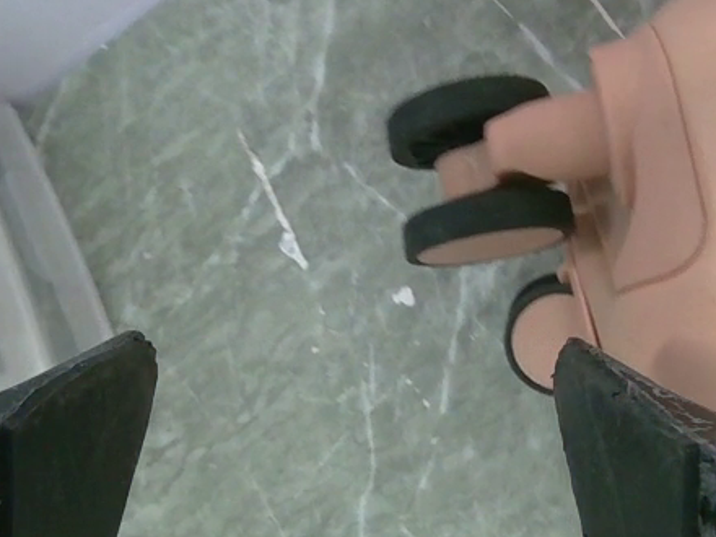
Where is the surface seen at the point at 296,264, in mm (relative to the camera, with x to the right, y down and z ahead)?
(-37, -3, 436)

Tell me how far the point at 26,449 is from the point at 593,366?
91 millimetres

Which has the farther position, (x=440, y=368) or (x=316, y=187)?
(x=316, y=187)

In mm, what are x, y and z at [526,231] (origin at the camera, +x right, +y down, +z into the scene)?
(49, -11, 201)

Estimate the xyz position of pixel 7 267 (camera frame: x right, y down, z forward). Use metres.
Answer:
(-0.208, -0.001, 0.421)

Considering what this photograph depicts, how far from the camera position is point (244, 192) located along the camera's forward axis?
45.4 cm

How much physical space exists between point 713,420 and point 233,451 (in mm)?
373

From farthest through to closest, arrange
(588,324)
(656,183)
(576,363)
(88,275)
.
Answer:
(88,275)
(588,324)
(656,183)
(576,363)

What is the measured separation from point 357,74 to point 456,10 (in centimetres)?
7.1

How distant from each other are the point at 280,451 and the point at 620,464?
13.38 inches

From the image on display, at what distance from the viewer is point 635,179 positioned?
6.96 inches

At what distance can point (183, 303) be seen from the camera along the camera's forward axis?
0.459 m

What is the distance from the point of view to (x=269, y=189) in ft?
1.470

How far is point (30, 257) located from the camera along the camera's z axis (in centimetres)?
44.8

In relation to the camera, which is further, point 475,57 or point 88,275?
point 88,275

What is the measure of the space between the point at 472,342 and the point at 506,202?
204mm

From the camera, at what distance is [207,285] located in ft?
1.491

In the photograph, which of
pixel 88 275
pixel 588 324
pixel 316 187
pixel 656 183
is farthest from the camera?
pixel 88 275

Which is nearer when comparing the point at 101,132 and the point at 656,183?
the point at 656,183

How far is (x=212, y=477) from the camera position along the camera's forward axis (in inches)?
17.23

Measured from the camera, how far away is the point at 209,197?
462 mm

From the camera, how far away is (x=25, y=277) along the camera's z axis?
0.430m

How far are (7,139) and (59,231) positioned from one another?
0.078 meters
